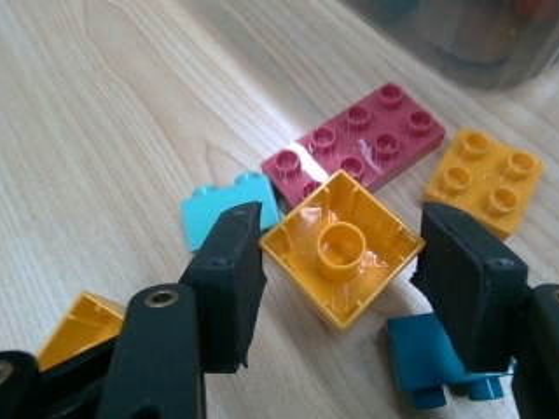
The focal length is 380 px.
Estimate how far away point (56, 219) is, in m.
0.148
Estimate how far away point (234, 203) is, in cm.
12.7
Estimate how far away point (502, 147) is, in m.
0.135
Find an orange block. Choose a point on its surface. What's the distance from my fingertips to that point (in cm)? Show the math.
Where the fingertips would meet: at (339, 231), depth ≈ 11.2 cm
Orange block: at (484, 178), depth ≈ 13.1 cm
Forward = object depth - fingertip depth = 13.1 - 11.2 = 1.9 cm
Right of the fingertips ≈ 5.2 cm
Down from the fingertips ≈ -1.7 cm
Distance = √(forward² + right² + down²) = √(1.9² + 5.2² + (-1.7)²) = 5.8 cm
